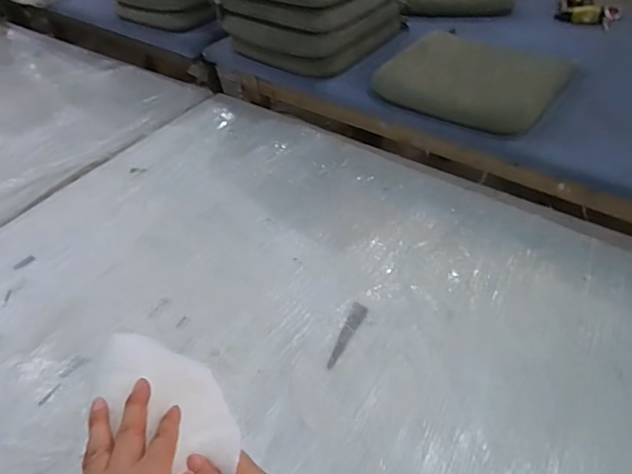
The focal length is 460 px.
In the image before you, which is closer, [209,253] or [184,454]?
[184,454]

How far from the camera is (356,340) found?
910mm

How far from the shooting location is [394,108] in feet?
4.188

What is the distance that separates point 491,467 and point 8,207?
1332 mm

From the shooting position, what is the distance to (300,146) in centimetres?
137.3

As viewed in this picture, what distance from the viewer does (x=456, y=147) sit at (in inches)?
47.79

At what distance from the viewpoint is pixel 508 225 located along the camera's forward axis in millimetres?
1100

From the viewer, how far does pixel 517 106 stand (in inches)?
41.35

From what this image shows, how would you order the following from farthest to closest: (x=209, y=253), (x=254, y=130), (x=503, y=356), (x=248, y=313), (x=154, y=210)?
1. (x=254, y=130)
2. (x=154, y=210)
3. (x=209, y=253)
4. (x=248, y=313)
5. (x=503, y=356)

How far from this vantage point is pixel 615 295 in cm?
92.9

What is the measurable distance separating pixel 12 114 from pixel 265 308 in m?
1.335

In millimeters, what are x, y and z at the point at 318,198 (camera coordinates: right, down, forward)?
(6, -100, 1213)

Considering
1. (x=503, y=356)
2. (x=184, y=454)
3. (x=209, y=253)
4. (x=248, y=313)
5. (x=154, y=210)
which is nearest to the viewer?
(x=184, y=454)

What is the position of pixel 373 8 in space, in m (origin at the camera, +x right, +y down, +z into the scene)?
(0.169, -0.665, 1.347)

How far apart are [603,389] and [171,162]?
1.189m

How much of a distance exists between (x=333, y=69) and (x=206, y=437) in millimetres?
1140

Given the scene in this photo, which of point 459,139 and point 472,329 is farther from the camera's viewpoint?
point 459,139

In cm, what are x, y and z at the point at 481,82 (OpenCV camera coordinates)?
(40.2, -37.5, 112.0)

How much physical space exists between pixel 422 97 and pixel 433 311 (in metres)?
0.557

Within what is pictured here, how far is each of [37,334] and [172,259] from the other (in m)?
0.311

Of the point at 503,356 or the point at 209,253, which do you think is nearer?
the point at 503,356

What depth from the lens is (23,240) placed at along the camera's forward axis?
3.869ft

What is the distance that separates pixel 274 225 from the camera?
115.6 cm
